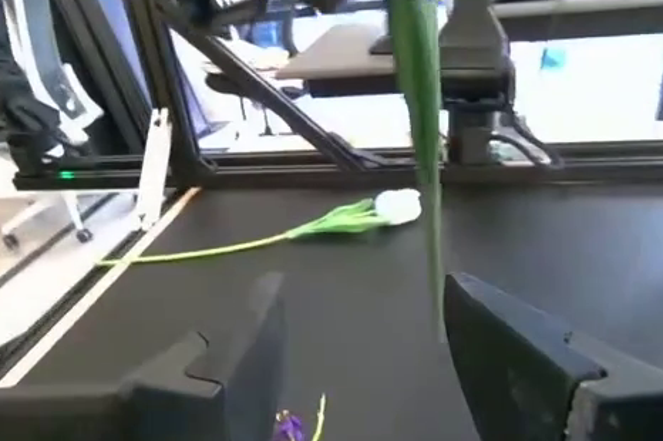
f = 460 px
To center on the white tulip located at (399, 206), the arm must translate right.
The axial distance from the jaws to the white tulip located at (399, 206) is 347 millimetres.
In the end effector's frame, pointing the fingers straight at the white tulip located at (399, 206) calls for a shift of 56 millimetres right and 103 millimetres down.
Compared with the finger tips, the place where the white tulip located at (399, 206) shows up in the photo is higher.
